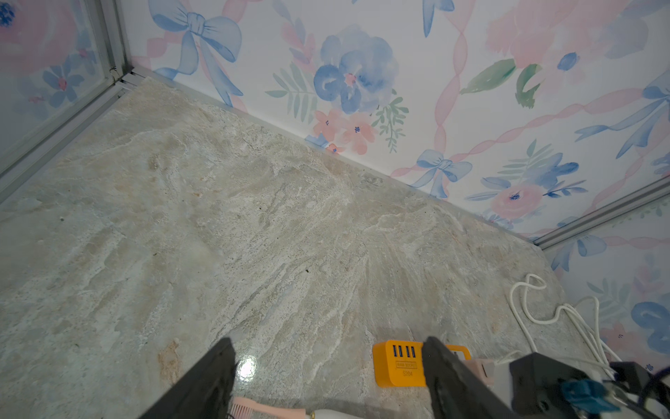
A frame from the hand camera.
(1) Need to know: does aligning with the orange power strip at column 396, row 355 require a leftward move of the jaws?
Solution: No.
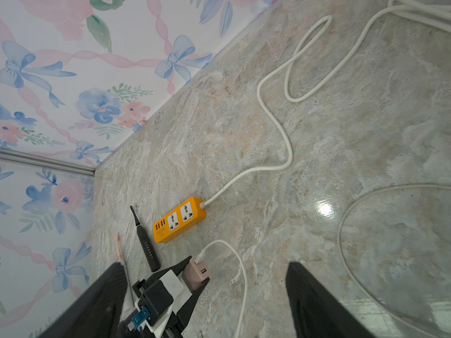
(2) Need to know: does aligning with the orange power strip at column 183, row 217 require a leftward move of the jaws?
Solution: Yes.
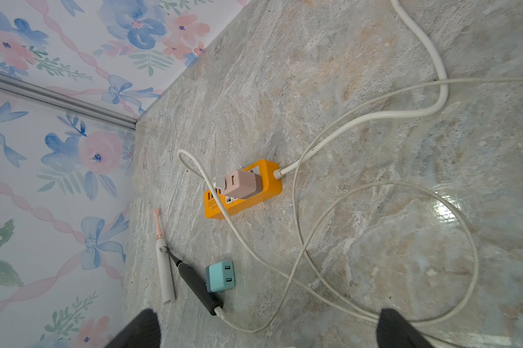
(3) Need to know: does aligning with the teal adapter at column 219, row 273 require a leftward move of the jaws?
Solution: Yes.
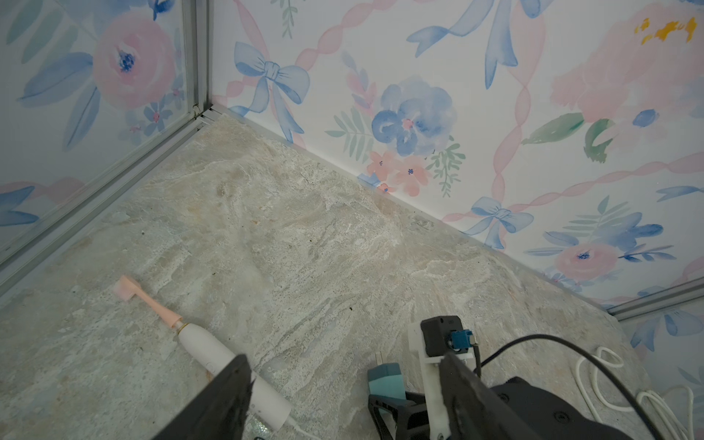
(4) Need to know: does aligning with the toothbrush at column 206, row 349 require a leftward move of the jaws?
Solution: Yes.
